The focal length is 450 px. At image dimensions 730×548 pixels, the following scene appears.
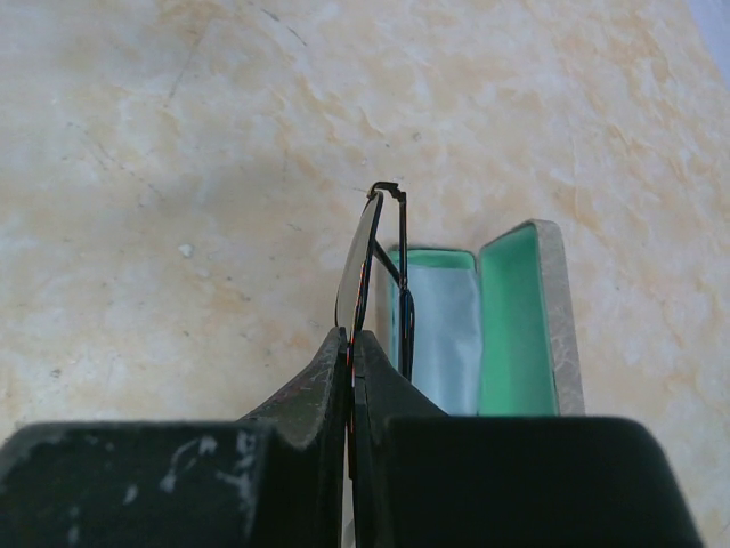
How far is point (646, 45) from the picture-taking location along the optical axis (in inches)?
16.62

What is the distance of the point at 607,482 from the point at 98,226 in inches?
10.80

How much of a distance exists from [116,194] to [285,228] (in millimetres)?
97

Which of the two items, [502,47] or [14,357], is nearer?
[14,357]

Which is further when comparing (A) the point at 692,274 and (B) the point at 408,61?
(A) the point at 692,274

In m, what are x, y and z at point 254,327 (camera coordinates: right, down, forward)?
(-0.064, 0.029, 0.260)

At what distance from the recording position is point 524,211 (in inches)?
13.23

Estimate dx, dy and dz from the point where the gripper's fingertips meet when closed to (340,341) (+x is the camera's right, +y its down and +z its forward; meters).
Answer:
(-0.003, -0.002, -0.021)

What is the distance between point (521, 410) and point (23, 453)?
0.244m

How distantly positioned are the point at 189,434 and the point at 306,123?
0.289 meters

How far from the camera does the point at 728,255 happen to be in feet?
1.293

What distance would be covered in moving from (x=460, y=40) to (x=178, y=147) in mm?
234

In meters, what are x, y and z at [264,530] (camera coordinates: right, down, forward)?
(-0.007, 0.017, 0.030)

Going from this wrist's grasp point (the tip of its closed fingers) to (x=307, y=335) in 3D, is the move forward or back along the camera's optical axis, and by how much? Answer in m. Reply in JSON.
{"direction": "forward", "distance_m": 0.119}

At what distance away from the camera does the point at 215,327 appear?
0.831ft

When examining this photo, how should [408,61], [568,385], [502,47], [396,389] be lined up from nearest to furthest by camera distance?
[396,389] < [568,385] < [408,61] < [502,47]

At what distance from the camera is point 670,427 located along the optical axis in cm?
33.4

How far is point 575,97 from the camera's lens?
1.242 feet

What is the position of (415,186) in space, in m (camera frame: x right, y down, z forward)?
(0.035, -0.063, 0.312)

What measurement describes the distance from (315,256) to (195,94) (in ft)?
0.416

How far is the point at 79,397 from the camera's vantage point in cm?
22.6

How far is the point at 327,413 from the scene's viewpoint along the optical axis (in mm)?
79

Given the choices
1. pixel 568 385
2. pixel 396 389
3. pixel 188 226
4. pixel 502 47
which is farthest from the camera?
pixel 502 47

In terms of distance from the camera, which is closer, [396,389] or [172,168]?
[396,389]

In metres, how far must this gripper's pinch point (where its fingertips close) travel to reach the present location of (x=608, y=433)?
0.117

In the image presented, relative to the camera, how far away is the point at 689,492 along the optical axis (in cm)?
32.7

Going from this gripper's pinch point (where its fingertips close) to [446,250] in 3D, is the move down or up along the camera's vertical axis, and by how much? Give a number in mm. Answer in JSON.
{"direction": "up", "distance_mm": 38}
